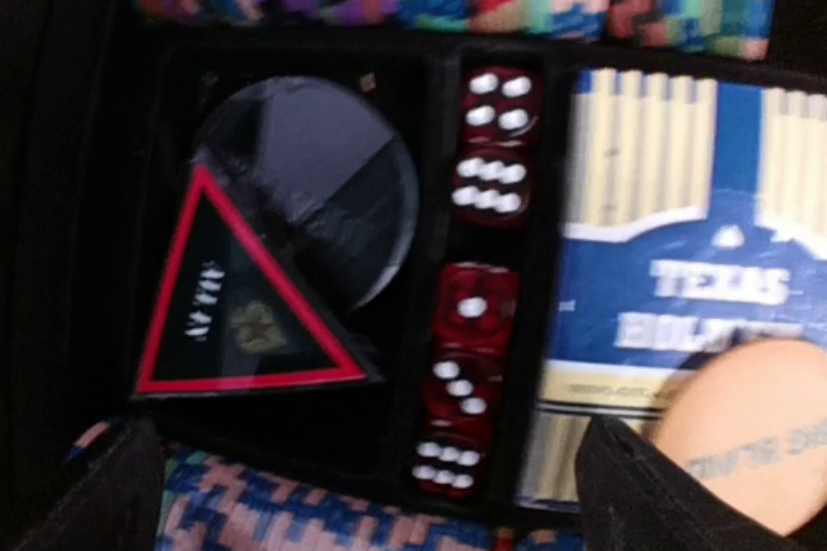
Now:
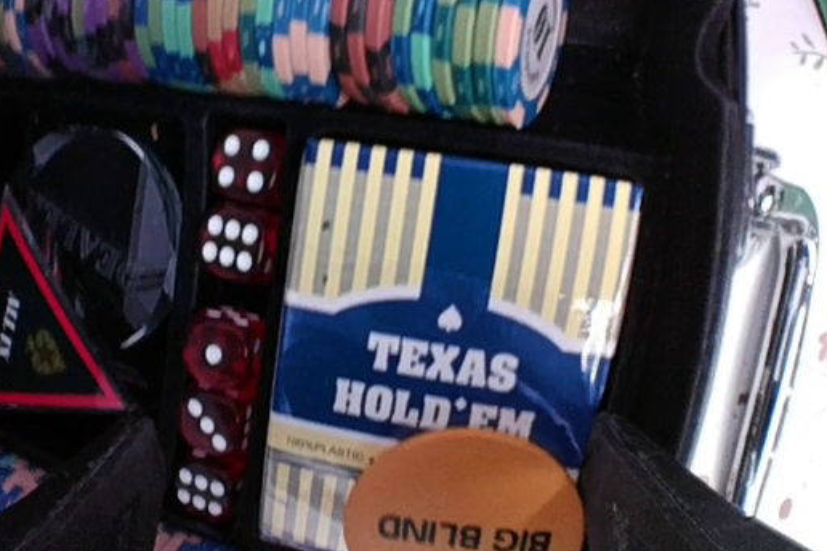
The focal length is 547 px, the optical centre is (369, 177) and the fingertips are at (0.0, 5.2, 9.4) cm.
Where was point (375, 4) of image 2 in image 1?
out of view
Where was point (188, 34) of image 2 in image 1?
out of view
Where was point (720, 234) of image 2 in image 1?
out of view
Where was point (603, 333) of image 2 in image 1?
out of view
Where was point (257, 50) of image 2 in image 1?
out of view
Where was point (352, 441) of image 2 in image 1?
[637, 378]
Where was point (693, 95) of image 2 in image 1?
out of view
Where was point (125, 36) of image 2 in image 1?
out of view
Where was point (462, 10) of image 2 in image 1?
out of view
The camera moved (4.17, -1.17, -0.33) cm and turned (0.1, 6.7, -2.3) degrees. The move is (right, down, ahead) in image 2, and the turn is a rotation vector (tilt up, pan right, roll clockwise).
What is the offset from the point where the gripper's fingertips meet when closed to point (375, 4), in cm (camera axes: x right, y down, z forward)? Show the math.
Same point in image 1: out of view, so can't triangulate
Depth by eye ≈ 9.0 cm
Right of the camera = (x - centre x) × depth / focal length = (375 - 369) × 9.0 / 547 = 0.1 cm
Down from the camera = (y - centre y) × depth / focal length = (4 - 177) × 9.0 / 547 = -2.8 cm
Offset = (right, down, depth) - fingertips = (0.1, -2.8, 9.0) - (0.0, 5.2, 9.4) = (0.1, -8.0, -0.4) cm
Is that point where the fingertips would close? no
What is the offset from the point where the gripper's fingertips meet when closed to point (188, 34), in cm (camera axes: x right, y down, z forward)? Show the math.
Same point in image 1: out of view, so can't triangulate
Depth by eye ≈ 9.8 cm
Right of the camera ≈ -3.5 cm
Down from the camera ≈ -2.7 cm
Offset = (right, down, depth) - fingertips = (-3.5, -2.7, 9.8) - (0.0, 5.2, 9.4) = (-3.5, -7.9, 0.4) cm
Is that point where the fingertips would close? no
